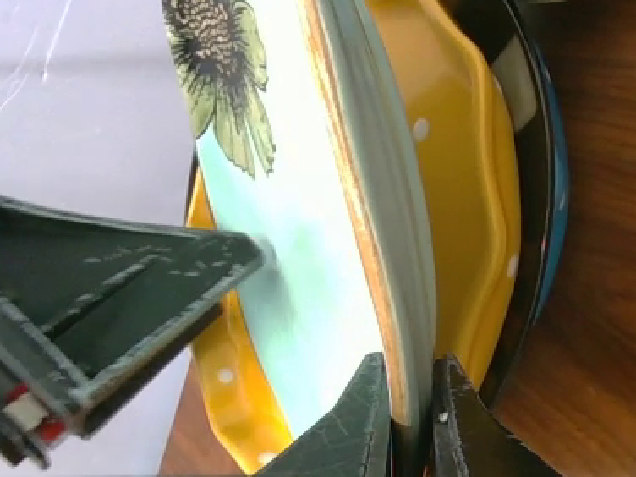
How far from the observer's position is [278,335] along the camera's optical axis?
236 millimetres

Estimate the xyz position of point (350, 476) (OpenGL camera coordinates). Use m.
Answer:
(0.004, -0.029, -0.079)

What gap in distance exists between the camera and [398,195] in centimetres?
11.5

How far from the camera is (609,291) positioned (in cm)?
21.0

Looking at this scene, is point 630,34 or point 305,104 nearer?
point 305,104

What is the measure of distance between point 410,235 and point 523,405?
14.4cm

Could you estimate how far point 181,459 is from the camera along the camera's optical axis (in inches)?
18.49

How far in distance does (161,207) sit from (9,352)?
283 millimetres

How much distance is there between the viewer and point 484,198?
17.6cm

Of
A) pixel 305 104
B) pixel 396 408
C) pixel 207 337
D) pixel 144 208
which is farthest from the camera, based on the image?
pixel 144 208

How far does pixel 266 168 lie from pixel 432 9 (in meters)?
0.070

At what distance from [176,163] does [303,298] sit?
270 mm

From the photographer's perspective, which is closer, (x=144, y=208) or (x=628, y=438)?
(x=628, y=438)

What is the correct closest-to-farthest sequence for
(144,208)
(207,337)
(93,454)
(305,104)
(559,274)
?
(305,104) < (559,274) < (207,337) < (144,208) < (93,454)

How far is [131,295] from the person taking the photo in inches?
8.49

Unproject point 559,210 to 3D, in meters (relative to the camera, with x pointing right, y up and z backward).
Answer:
(0.074, 0.009, -0.197)

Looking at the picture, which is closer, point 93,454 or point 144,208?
point 144,208

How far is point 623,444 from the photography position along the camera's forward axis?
0.197 m

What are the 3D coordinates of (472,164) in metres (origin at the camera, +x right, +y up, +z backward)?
(0.042, 0.020, -0.177)

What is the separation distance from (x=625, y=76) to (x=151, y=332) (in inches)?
6.96

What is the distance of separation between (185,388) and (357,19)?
15.97 inches

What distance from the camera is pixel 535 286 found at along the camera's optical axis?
7.59 inches

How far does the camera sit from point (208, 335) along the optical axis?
0.959 ft
